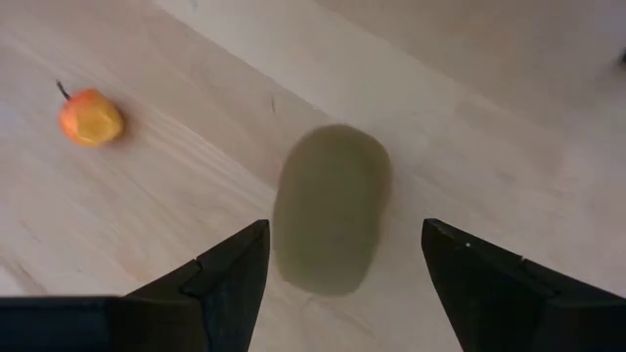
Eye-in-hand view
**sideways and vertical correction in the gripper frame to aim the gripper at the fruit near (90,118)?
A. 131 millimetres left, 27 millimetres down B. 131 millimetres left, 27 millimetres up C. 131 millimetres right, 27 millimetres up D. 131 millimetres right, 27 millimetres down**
B.

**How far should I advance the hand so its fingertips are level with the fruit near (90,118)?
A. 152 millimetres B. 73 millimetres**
B.

